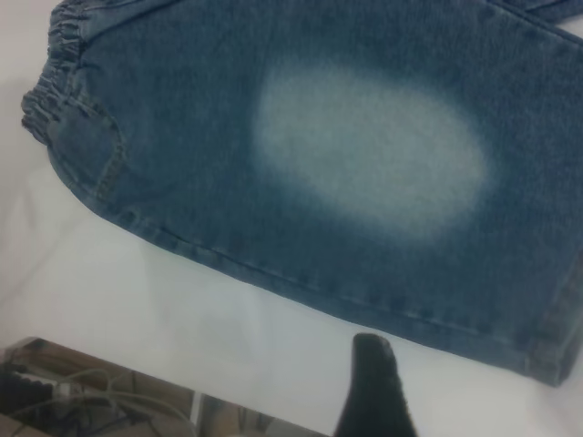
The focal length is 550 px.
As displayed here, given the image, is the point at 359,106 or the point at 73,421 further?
the point at 73,421

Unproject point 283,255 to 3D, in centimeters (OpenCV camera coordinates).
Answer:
(-0.2, 2.4, 40.8)

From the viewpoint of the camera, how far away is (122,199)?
1.567ft

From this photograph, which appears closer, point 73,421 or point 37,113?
point 37,113

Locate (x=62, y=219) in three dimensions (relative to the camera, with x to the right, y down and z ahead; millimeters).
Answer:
(-208, -3, 518)

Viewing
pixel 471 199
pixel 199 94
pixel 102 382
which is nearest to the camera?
pixel 471 199

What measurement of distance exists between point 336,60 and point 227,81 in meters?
0.094

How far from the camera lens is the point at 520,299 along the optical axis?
0.339 metres

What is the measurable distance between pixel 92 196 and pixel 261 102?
0.587 feet

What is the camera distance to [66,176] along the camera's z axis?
1.647 ft

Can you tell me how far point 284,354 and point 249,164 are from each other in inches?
5.76

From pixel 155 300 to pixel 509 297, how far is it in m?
0.276

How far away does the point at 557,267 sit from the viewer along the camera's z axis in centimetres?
33.5

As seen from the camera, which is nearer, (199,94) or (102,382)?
(199,94)

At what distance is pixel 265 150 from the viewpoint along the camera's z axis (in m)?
0.423

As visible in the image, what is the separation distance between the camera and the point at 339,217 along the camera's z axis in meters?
0.394

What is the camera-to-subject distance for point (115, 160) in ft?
1.582

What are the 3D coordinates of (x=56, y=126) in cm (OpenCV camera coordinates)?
(-21.0, -8.9, 51.0)

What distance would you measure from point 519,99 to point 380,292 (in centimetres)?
15.1

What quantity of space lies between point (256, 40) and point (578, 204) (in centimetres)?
25.7

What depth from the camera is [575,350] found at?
33.1cm

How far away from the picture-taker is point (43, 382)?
5.010 ft

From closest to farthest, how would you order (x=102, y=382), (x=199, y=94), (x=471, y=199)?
(x=471, y=199) < (x=199, y=94) < (x=102, y=382)
